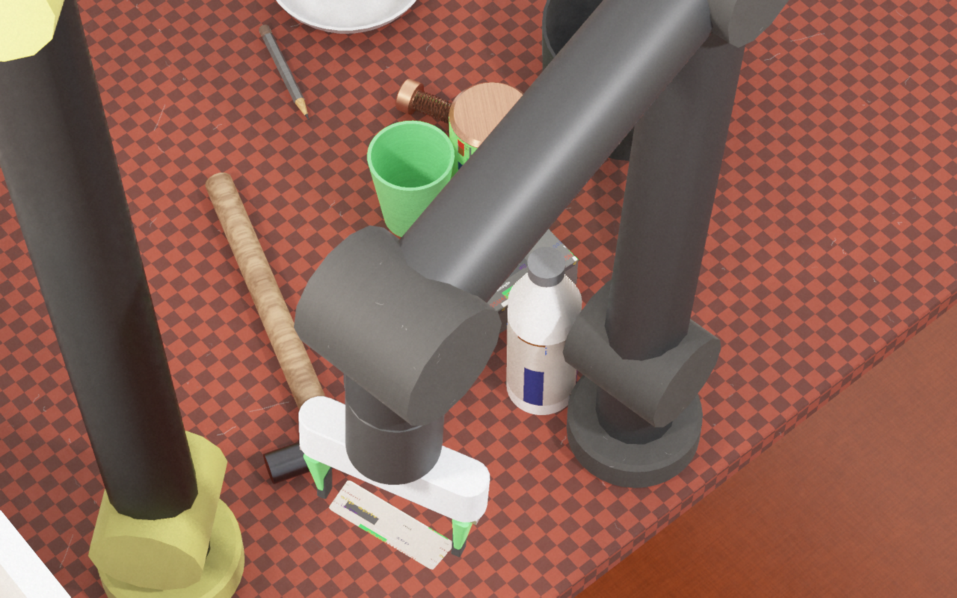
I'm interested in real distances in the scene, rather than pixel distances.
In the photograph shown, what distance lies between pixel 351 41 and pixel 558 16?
0.664ft

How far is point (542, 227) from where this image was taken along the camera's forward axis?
4.556ft

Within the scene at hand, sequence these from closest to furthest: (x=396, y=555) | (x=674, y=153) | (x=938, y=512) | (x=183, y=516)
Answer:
(x=674, y=153) → (x=183, y=516) → (x=396, y=555) → (x=938, y=512)

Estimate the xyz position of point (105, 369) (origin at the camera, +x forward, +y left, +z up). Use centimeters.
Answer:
(153.0, 25.1, -4.8)

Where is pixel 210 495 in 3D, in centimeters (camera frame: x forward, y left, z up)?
(175.1, 20.6, -15.2)

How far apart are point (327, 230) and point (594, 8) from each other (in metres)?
0.337

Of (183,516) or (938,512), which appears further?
(938,512)

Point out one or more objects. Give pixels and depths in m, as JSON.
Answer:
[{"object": "card", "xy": [390, 525], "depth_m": 1.588}, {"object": "hammer", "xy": [269, 314], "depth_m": 1.949}]

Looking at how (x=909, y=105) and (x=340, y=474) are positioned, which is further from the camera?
(x=909, y=105)

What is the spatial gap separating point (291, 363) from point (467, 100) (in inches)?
10.83

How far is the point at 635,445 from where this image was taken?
1.865 metres

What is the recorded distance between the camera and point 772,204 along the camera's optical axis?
2042 mm

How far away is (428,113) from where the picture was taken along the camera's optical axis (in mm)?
2080

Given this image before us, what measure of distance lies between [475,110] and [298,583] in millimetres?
437

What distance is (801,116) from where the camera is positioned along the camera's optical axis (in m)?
2.097

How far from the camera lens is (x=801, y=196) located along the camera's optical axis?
2047 mm

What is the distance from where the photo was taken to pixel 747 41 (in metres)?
1.455

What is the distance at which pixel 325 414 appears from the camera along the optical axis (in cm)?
150.9
